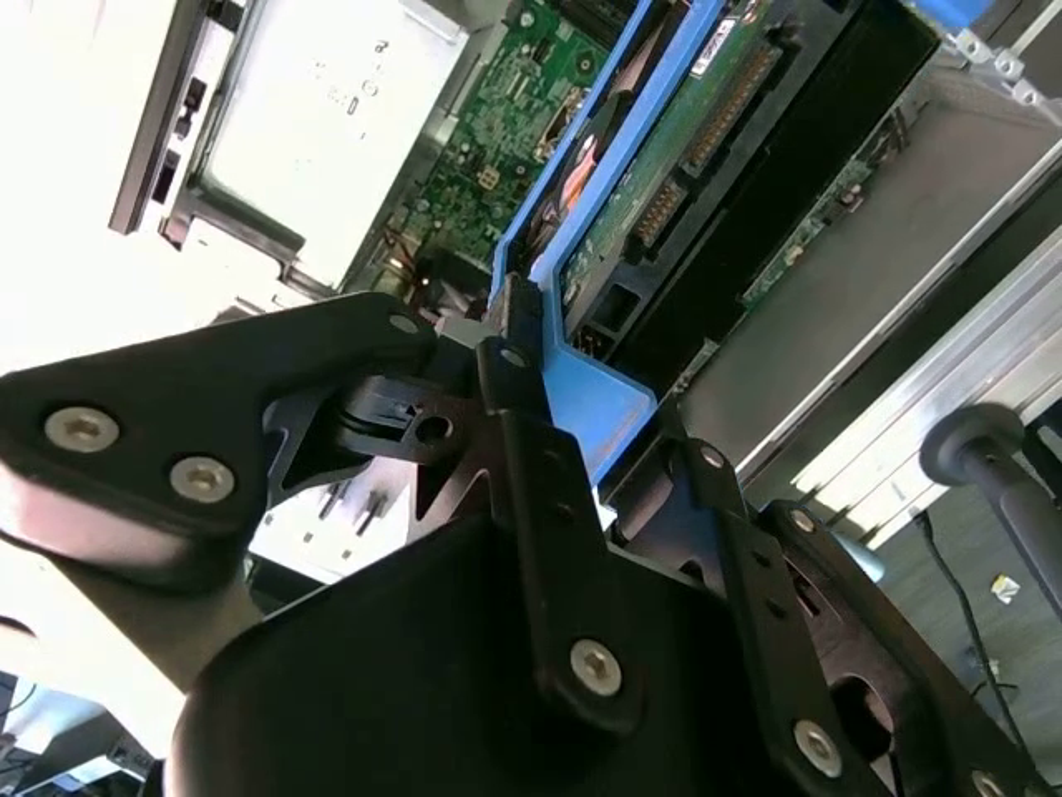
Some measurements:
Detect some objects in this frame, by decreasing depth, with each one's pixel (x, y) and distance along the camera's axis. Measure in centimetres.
- green circuit board: [543, 70]; 39.9 cm
- green circuit board: [737, 58]; 11.7 cm

